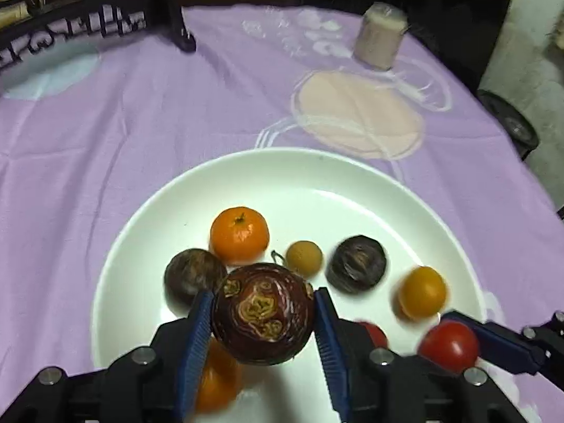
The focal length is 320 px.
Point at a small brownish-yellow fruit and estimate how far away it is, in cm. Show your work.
Pixel: (303, 258)
Endpoints: (288, 248), (321, 267)
Apparent size = √((321 - 288)² + (267 - 248)²) = 38 px
Physical size ≈ 2.5 cm
Distance = focal length · physical size / apparent size = 320 · 2.5 / 38 = 21.1 cm
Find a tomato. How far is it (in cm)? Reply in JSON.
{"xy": [451, 345], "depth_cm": 12.7}
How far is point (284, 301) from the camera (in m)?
0.109
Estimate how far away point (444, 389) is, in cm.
6.5
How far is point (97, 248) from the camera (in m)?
0.209
